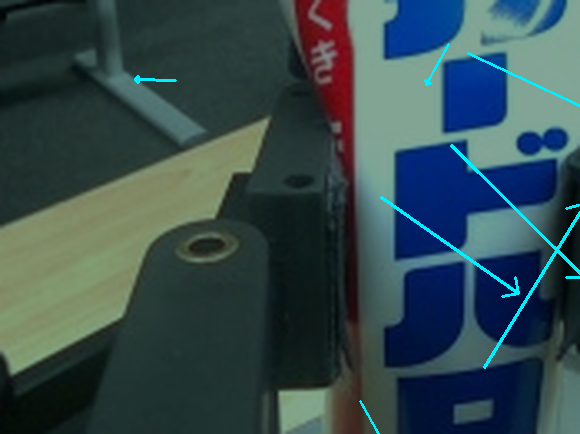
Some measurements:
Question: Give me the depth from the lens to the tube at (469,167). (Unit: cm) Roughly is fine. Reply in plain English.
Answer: Approximately 9 centimetres.

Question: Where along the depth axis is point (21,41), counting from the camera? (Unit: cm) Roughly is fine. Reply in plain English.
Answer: About 200 centimetres.

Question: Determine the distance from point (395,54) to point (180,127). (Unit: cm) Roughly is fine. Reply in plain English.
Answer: Close to 160 centimetres.

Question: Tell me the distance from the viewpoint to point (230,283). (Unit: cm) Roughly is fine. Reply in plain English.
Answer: Close to 7 centimetres.

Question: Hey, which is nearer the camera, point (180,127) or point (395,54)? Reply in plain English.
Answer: Going with point (395,54).

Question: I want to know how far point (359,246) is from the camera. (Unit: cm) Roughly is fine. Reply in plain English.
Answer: 9 centimetres or so.

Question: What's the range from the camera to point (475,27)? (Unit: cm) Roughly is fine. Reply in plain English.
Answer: 8 centimetres, roughly.

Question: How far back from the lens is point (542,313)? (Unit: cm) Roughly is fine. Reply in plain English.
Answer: About 9 centimetres.

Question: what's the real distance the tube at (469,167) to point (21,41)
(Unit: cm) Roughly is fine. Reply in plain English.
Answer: 210 centimetres or so.

